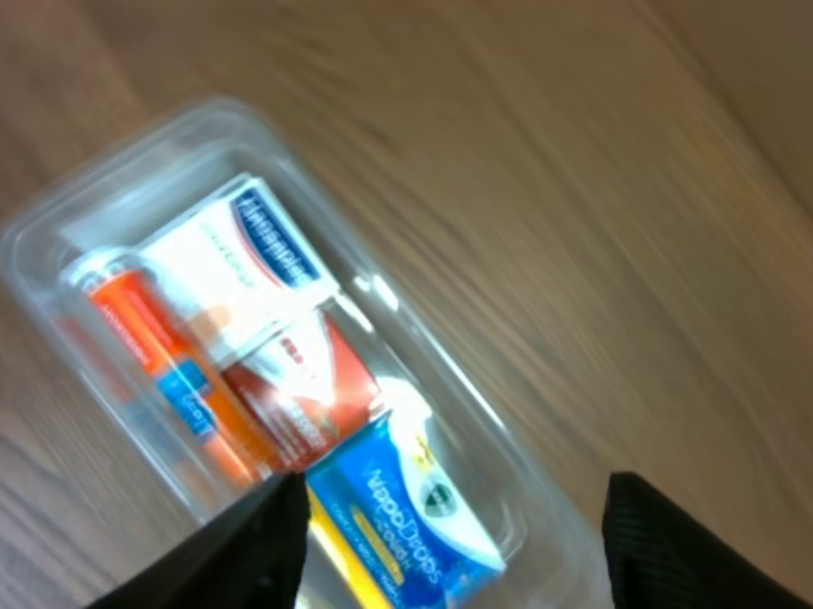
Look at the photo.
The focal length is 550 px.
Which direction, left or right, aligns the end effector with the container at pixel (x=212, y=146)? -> To line up with the container at pixel (x=212, y=146), the gripper must shift left.
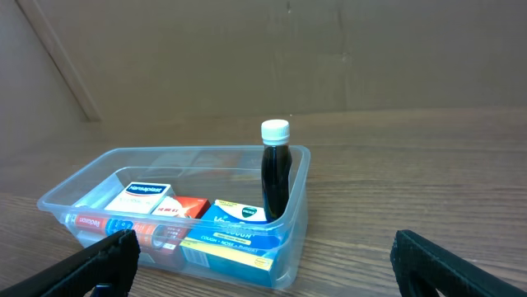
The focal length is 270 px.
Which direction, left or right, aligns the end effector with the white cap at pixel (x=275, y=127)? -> To line up with the white cap at pixel (x=275, y=127), the gripper must shift right.
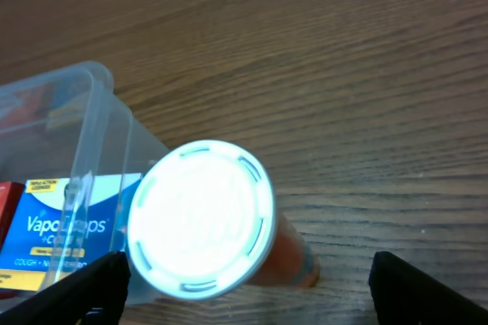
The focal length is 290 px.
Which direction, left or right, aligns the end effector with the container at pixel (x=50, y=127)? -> To line up with the container at pixel (x=50, y=127), the gripper must shift left.
